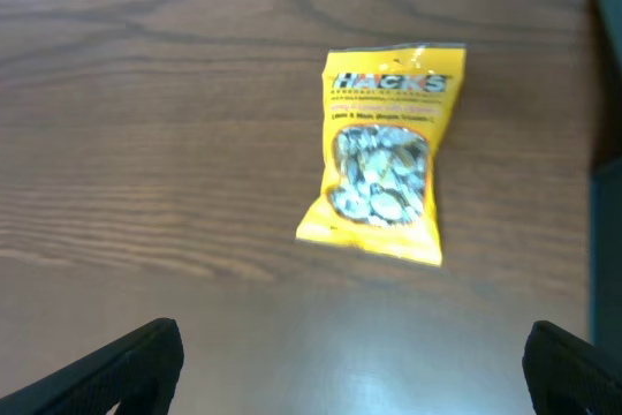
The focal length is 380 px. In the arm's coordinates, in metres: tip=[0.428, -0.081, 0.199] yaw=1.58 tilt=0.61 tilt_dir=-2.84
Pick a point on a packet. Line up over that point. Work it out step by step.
Packet: pixel (391, 85)
Going straight down, the gripper lands at: (400, 283)
Error right in the picture ≈ -0.005 m
Error up in the picture ≈ 0.153 m
Picture right, in the arm's axes = (cos(yaw), sin(yaw)) = (cos(1.58), sin(1.58)) = (-0.009, 1.000)
Picture up, in the arm's axes = (-sin(yaw), cos(yaw)) = (-1.000, -0.009)
Move = error right × picture right + error up × picture up = -0.005 × (-0.009, 1.000) + 0.153 × (-1.000, -0.009) = (-0.153, -0.006) m
Target = tip + move = (0.428, -0.081) + (-0.153, -0.006) = (0.275, -0.087) m
Length of the move = √((-0.153)² + (-0.006)²) = 0.153 m
Already lined up (within 0.02 m)? 0.153 ≥ 0.02, so no
